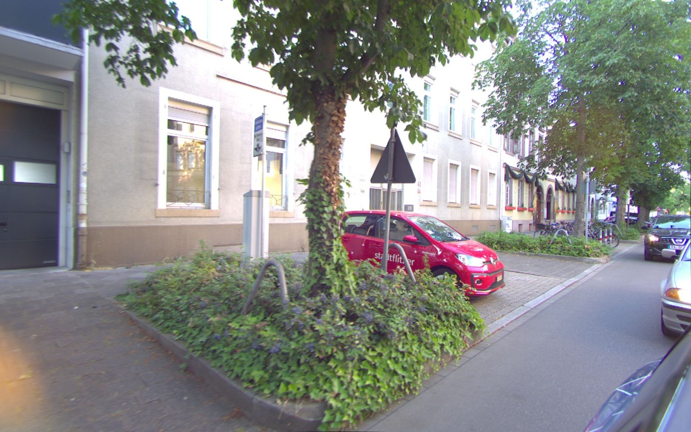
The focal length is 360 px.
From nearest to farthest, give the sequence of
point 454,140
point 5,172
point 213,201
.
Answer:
point 5,172, point 213,201, point 454,140

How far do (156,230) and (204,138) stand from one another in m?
2.49

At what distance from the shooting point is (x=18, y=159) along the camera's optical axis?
6.79 meters

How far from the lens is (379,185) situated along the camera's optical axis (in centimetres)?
1453

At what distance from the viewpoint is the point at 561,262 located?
10829 millimetres

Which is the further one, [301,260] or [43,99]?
[301,260]

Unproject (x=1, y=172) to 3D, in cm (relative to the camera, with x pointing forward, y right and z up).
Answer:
(663, -630, 70)

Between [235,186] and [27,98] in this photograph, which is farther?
[235,186]

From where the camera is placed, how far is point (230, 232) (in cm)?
918

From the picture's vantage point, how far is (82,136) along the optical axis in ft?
22.6

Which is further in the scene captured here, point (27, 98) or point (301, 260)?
point (301, 260)

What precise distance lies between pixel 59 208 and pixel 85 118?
1857 mm

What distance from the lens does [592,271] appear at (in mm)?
9470

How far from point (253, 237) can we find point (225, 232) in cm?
274

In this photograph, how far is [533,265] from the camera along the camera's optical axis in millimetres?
10055

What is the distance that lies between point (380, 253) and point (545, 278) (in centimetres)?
436

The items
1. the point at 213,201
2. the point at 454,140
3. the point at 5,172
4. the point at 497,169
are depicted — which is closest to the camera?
the point at 5,172

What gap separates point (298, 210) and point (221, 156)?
9.26 ft

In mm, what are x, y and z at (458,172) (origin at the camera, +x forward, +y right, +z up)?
(18597, 6116, 1992)

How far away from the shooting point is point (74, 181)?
687 centimetres

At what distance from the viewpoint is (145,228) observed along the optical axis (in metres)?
7.75

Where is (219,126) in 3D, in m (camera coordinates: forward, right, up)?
(8.99, -3.05, 2.06)

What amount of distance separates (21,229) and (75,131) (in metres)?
2.06
